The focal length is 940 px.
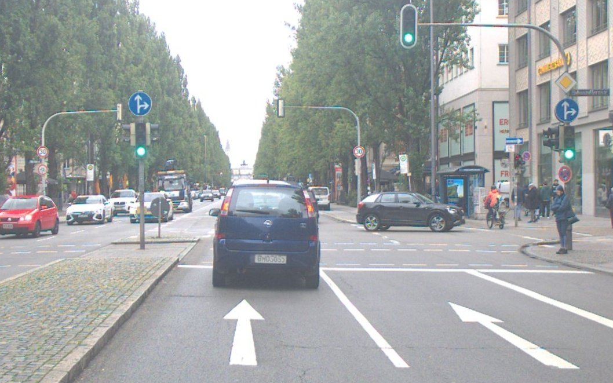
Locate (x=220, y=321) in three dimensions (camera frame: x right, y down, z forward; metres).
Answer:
(-0.99, 1.43, 10.79)

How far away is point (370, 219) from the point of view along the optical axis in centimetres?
3688

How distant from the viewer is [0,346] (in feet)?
26.8

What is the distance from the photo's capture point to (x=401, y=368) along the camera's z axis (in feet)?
27.0

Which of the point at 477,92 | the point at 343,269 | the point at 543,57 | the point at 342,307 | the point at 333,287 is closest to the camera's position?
the point at 342,307

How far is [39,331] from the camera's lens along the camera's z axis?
904 centimetres

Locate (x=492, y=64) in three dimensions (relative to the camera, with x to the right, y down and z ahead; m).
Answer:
(14.09, -9.23, 71.65)

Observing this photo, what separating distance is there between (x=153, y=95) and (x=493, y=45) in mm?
51753

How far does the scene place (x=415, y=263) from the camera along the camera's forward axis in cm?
1956

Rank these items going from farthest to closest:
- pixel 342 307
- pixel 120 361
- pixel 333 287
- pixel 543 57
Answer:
pixel 543 57
pixel 333 287
pixel 342 307
pixel 120 361

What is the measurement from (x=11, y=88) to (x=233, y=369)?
54.8m

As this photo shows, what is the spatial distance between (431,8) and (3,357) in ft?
175

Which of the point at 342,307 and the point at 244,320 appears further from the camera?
the point at 342,307

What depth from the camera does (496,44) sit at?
7159 cm

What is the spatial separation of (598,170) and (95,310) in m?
41.6

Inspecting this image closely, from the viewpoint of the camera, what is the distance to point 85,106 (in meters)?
77.8

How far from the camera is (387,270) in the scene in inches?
712

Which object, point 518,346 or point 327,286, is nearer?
point 518,346

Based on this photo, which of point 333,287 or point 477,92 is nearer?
point 333,287

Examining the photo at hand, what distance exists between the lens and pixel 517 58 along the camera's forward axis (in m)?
61.6

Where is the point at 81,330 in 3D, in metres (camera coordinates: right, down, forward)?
(-2.19, 1.29, 9.02)

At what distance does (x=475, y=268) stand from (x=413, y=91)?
3954cm

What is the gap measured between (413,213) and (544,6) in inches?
974
